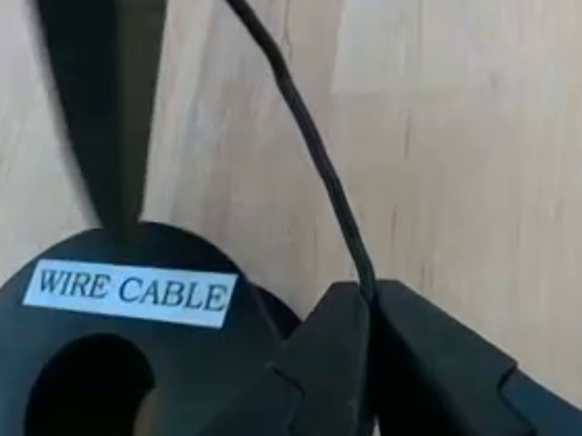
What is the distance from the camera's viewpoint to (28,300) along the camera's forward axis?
129mm

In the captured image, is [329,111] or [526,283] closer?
[526,283]

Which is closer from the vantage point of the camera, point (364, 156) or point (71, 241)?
point (71, 241)

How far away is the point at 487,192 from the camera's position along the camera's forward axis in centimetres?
14.4

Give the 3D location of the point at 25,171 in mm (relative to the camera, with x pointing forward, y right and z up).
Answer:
(182, -72, 13)

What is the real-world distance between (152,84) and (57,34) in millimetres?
18

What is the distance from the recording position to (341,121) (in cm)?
16.0

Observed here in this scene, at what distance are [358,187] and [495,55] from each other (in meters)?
0.045

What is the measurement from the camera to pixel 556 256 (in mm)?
136

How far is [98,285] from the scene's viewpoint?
126mm

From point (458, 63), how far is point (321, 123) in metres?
0.035

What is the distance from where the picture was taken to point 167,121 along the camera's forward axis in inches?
6.86

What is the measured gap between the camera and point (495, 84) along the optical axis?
0.153 metres

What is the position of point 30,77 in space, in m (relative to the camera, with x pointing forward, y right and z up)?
(0.194, -0.076, 0.041)

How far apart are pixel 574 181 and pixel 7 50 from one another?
0.535 ft

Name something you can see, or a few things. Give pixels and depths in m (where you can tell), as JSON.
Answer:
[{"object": "black round puck", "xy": [104, 374], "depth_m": 0.130}, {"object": "wire", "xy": [346, 221]}]

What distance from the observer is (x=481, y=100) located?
0.500 ft
